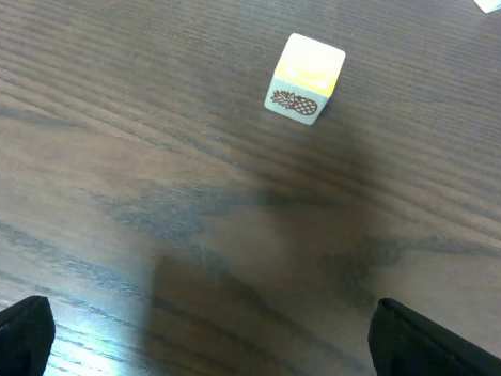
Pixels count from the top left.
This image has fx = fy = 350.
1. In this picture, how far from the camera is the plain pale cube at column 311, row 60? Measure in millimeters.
171 mm.
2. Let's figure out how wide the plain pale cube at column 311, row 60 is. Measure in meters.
0.030 m.
